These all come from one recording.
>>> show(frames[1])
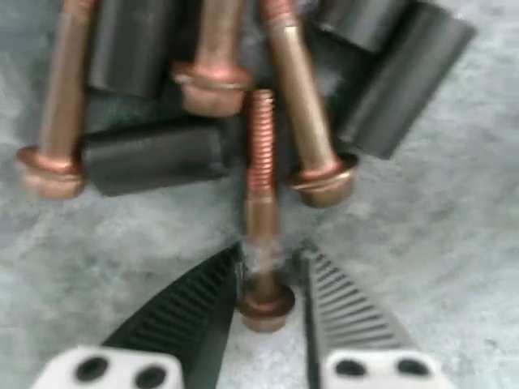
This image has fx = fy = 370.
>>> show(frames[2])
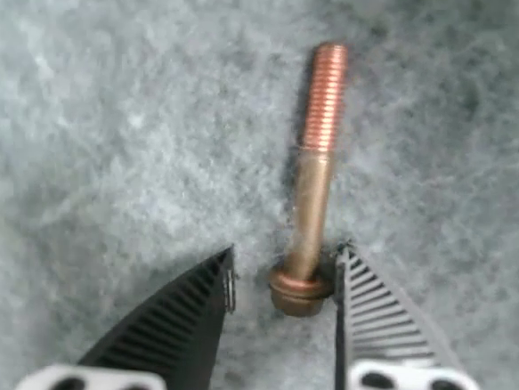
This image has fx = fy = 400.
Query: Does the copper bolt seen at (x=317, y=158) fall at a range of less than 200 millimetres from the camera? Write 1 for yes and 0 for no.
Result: 1
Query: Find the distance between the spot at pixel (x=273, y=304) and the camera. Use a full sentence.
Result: The distance from the camera to the spot at pixel (x=273, y=304) is 127 millimetres.
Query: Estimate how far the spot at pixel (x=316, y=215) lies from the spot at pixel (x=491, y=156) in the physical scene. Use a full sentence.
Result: The spot at pixel (x=491, y=156) and the spot at pixel (x=316, y=215) are 49 millimetres apart.
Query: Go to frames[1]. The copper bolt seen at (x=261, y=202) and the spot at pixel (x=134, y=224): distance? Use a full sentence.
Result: distance from the copper bolt seen at (x=261, y=202) to the spot at pixel (x=134, y=224) is roughly 38 millimetres
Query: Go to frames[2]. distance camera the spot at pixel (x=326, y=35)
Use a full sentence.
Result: The distance from the camera to the spot at pixel (x=326, y=35) comes out to 104 millimetres.
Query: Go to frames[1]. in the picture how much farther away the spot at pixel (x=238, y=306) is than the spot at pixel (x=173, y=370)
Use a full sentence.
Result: The range offset of the spot at pixel (x=238, y=306) beyond the spot at pixel (x=173, y=370) is 46 millimetres.
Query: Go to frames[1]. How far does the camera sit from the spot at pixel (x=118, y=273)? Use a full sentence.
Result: The photo places the spot at pixel (x=118, y=273) at a depth of 113 millimetres.
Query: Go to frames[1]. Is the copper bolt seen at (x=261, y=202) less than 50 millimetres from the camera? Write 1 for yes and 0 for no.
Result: 0
